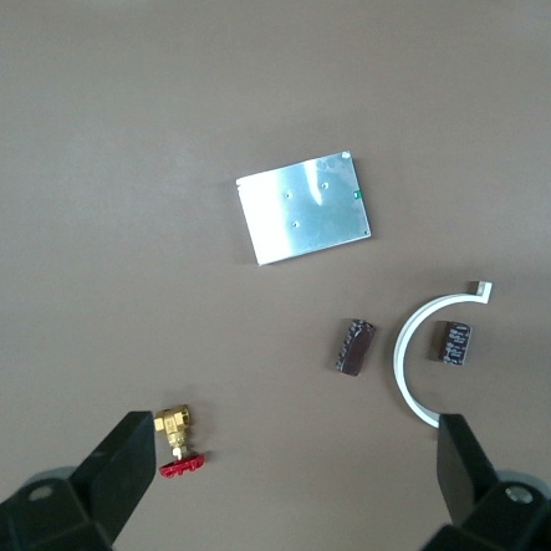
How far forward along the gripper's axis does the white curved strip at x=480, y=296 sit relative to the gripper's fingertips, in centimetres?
About 40 centimetres
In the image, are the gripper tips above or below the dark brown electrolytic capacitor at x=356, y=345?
Below
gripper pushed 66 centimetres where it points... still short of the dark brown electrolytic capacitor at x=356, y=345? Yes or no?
No
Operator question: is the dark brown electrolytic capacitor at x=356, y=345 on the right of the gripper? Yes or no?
Yes
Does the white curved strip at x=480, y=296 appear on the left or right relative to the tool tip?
Right
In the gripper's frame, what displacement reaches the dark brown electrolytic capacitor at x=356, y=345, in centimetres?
4 centimetres to the right / 7 centimetres down / 39 centimetres forward
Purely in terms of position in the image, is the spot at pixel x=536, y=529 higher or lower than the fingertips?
Lower
